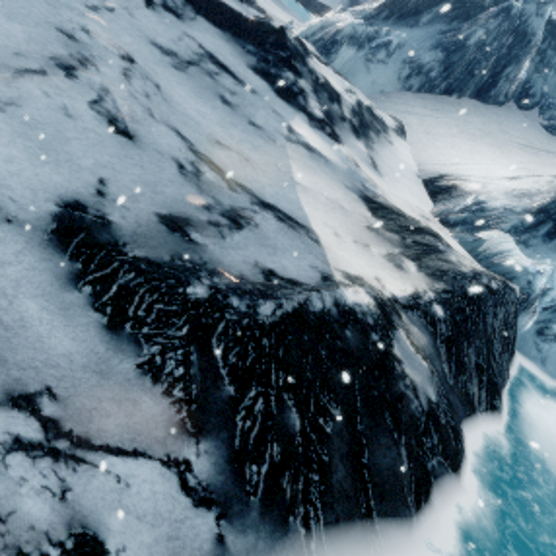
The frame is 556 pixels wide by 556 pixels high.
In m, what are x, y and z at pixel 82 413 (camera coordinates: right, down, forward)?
(-1.63, 1.11, 4.96)

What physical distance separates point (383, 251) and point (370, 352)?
3935mm

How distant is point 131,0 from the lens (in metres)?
13.8

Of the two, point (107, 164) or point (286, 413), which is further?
point (107, 164)

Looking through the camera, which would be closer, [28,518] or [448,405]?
[28,518]

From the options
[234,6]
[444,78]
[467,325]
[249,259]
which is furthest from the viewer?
[444,78]

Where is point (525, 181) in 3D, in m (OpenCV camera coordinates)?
(7.73, -3.09, 21.14)

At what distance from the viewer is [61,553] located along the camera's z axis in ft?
12.6

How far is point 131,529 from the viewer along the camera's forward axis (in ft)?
14.5

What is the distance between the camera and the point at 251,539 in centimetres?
533

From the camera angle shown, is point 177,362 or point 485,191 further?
point 485,191

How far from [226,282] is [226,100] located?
7636 millimetres

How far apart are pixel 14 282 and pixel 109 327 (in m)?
0.99

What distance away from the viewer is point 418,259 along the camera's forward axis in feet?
39.1

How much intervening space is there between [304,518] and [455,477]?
338 cm

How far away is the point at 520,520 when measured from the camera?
9626mm

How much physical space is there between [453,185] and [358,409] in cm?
1395

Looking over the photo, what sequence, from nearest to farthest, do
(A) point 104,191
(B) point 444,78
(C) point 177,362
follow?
(C) point 177,362 < (A) point 104,191 < (B) point 444,78

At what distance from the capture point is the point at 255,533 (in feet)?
17.7

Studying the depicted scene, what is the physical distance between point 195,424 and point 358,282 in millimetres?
4114

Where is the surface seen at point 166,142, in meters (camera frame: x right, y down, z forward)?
(-1.73, -2.03, 9.16)

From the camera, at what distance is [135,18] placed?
1310 cm

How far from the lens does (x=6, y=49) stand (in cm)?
849
